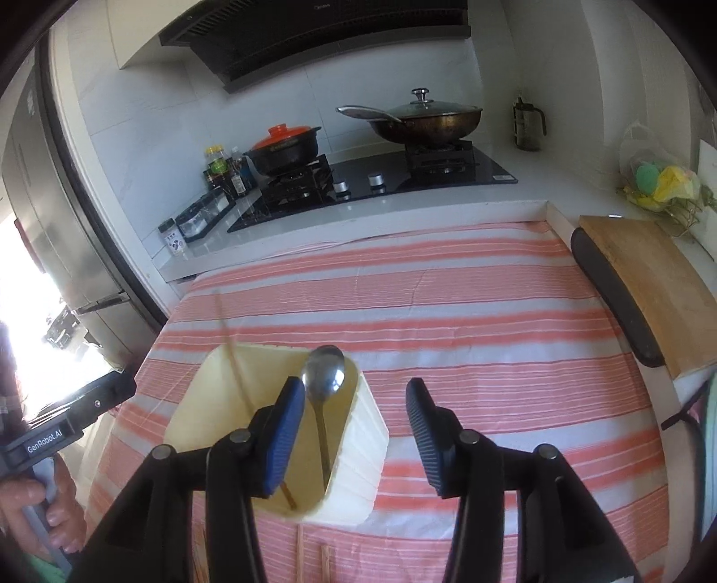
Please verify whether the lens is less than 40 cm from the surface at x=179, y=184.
Nope.
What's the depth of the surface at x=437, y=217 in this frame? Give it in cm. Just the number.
49.4
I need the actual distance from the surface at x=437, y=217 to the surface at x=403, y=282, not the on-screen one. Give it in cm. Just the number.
17.2
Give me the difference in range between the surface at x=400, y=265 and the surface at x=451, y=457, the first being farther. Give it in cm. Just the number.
39.5
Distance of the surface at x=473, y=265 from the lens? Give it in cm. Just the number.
41.4
